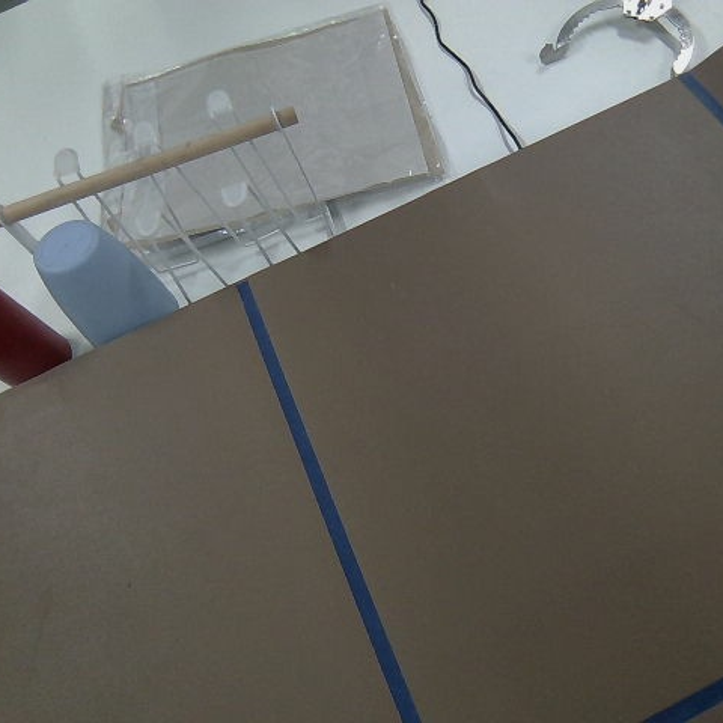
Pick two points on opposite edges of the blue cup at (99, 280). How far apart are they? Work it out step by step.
Actual size ≈ 6.7 cm
Opposite edges: (65, 311), (132, 253)
Size in pixels = √((132 - 65)² + (311 - 253)²) = 89 px
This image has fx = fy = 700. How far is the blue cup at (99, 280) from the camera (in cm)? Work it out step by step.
Distance = focal length · actual size / size in pixels = 700 · 6.7 / 89 = 52.7 cm
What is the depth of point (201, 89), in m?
0.805
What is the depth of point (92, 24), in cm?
89.9
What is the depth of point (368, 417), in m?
0.488
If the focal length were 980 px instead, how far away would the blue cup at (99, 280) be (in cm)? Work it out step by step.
Distance = focal length · actual size / size in pixels = 980 · 6.7 / 89 = 73.8 cm
